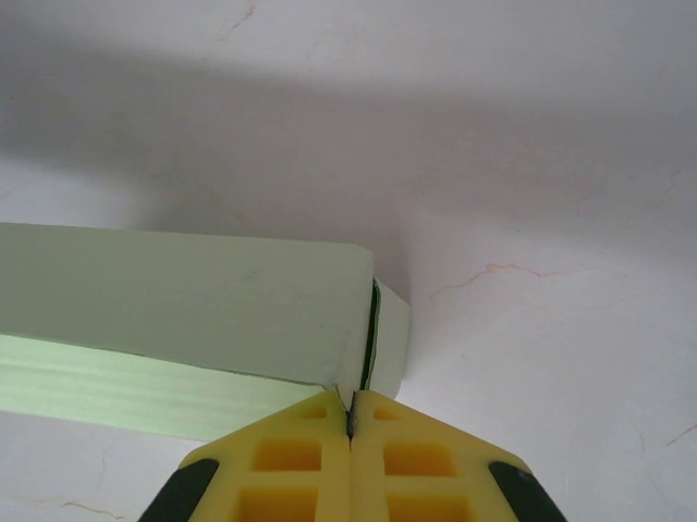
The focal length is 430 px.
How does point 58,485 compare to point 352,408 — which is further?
point 58,485

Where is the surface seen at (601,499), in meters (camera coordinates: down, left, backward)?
(0.104, -0.111, -0.184)

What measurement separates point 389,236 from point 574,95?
0.10 m

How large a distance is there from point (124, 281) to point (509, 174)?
0.15m

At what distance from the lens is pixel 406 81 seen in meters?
0.19

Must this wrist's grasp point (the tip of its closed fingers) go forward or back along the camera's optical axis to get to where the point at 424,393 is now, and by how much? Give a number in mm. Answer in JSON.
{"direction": "forward", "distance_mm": 103}

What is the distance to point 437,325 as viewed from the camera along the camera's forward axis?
19.3cm

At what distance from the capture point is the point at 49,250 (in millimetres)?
125

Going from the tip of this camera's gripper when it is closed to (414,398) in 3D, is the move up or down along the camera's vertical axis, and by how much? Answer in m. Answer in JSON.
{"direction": "down", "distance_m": 0.030}

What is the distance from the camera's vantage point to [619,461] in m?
0.18

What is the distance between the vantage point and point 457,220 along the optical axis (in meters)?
0.19

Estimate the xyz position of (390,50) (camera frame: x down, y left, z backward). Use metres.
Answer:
(-0.094, -0.020, -0.189)

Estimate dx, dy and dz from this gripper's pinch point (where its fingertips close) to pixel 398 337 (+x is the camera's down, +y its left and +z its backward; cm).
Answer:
(-0.4, -1.8, -7.0)

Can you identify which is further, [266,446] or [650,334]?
[650,334]

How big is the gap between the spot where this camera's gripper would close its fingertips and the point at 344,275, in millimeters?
32

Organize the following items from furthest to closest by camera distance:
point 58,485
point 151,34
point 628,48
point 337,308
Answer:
point 58,485, point 151,34, point 628,48, point 337,308

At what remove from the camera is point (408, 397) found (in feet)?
0.65

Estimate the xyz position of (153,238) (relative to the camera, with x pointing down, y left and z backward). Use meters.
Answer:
(-0.006, 0.056, -0.122)

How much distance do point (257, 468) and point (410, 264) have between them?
138 millimetres

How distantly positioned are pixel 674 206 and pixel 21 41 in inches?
12.89

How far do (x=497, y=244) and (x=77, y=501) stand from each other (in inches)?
10.64

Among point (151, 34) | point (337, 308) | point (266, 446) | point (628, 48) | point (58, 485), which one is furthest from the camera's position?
point (58, 485)

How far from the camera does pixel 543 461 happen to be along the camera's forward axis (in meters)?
0.19

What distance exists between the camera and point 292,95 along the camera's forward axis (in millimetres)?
200

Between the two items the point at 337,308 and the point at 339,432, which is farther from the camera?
the point at 337,308

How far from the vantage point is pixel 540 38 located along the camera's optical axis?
176 millimetres

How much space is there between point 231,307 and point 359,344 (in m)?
0.03
